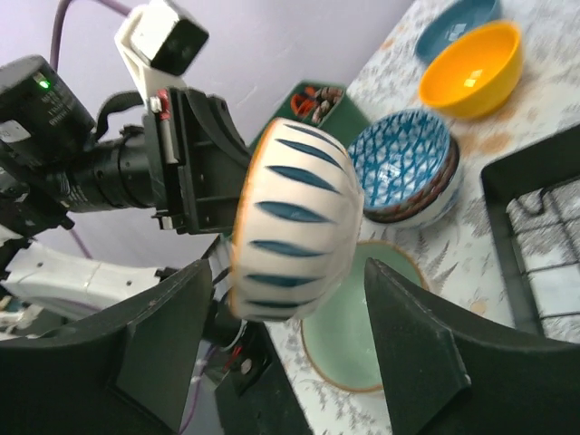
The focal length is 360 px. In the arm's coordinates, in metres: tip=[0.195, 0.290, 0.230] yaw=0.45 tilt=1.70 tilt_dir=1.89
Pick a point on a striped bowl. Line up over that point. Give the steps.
Striped bowl: pixel (299, 217)
Going straight down, the gripper lands at: (287, 267)
Offset right in the picture ≈ 0.017 m
Offset up in the picture ≈ 0.011 m
Picture right, in the arm's axes = (cos(yaw), sin(yaw)) = (cos(0.45), sin(0.45)) = (0.900, 0.435)
Picture up, in the arm's axes = (-sin(yaw), cos(yaw)) = (-0.435, 0.900)
Move = offset right × picture right + offset up × picture up = 0.017 × (0.900, 0.435) + 0.011 × (-0.435, 0.900) = (0.011, 0.017) m
New position = tip + move = (0.195, 0.290) + (0.011, 0.017) = (0.206, 0.307) m
Distance to move = √(0.011² + 0.017²) = 0.02025 m
Lined up to begin with (within 0.02 m)? 0.02025 ≥ 0.02, so no
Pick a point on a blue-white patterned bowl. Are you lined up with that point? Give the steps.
Blue-white patterned bowl: pixel (400, 153)
Going straight down, the gripper lands at: (287, 267)
Offset right in the picture ≈ 0.027 m
Offset up in the picture ≈ 0.251 m
Picture right, in the arm's axes = (cos(yaw), sin(yaw)) = (cos(0.45), sin(0.45)) = (0.900, 0.435)
Picture up, in the arm's axes = (-sin(yaw), cos(yaw)) = (-0.435, 0.900)
Move = offset right × picture right + offset up × picture up = 0.027 × (0.900, 0.435) + 0.251 × (-0.435, 0.900) = (-0.085, 0.238) m
New position = tip + move = (0.195, 0.290) + (-0.085, 0.238) = (0.110, 0.528) m
Distance to move = √((-0.085)² + 0.238²) = 0.253 m
Lined up (within 0.02 m)? 0.253 ≥ 0.02, so no
